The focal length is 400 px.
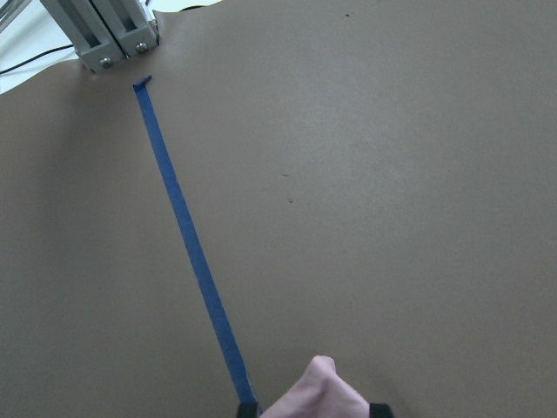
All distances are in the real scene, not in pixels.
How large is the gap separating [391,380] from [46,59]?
56.2cm

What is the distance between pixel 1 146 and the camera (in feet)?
1.106

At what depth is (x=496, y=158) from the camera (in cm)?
27.0

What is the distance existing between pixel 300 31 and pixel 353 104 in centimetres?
9.0

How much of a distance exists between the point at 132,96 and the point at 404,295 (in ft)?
0.869

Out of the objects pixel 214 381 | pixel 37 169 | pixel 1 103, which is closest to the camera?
pixel 214 381

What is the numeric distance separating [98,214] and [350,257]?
18.4 centimetres

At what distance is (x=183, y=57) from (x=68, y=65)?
107 millimetres

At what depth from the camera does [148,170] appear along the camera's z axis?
0.306 meters

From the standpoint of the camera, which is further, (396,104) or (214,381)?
(396,104)

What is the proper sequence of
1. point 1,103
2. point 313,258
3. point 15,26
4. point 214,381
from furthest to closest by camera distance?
point 15,26 > point 1,103 > point 313,258 > point 214,381

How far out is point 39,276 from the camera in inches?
11.09

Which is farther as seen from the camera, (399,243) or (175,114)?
(175,114)

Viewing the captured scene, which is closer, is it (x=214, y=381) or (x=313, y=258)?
(x=214, y=381)

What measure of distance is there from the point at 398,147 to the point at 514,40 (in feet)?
0.433

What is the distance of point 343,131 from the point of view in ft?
0.972

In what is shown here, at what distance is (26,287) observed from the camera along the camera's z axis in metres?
0.279

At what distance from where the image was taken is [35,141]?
0.334m

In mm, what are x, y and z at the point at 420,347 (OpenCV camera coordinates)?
(81, 80, 230)

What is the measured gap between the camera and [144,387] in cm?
24.1

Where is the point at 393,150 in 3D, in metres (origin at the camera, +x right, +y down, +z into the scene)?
(0.080, -0.041, 0.284)

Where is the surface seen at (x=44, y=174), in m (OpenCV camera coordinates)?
(-0.186, -0.026, 0.318)

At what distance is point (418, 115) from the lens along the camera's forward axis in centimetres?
29.2
